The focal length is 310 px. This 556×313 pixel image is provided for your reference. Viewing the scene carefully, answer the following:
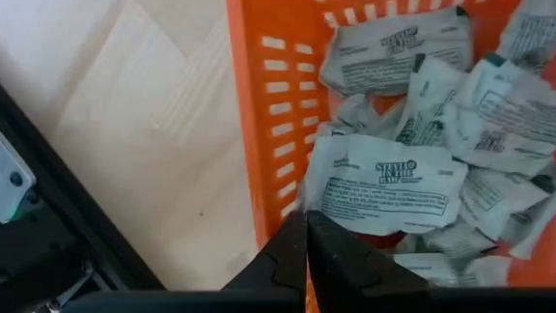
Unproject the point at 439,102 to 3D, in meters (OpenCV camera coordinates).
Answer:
(0.056, -0.019, 0.110)

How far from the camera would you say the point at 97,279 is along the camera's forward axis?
0.650 feet

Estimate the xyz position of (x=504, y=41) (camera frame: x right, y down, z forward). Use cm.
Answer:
(7.3, -3.7, 10.1)

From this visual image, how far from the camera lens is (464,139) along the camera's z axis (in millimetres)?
106

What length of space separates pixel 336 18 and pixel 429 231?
85 mm

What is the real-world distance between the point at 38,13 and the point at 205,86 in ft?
0.402

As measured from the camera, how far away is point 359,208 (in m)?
0.116

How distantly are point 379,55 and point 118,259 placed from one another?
0.192 m

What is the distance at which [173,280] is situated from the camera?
0.655ft

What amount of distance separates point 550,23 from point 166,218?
0.194 metres

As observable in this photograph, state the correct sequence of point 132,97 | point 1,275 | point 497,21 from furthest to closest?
point 132,97 > point 1,275 > point 497,21

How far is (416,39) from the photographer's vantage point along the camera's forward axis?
11.4cm

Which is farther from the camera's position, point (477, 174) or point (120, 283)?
point (120, 283)

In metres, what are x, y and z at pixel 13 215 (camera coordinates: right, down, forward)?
(-0.134, 0.030, 0.154)

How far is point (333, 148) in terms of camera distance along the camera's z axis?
11.9 centimetres

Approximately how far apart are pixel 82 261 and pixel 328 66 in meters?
0.181

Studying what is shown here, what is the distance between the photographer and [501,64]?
0.321ft

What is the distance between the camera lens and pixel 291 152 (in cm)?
11.6

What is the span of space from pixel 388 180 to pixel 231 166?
0.083 meters

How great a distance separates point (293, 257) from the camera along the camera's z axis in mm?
71

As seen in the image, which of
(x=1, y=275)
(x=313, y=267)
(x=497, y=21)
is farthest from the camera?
(x=1, y=275)

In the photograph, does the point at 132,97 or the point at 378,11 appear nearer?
the point at 378,11
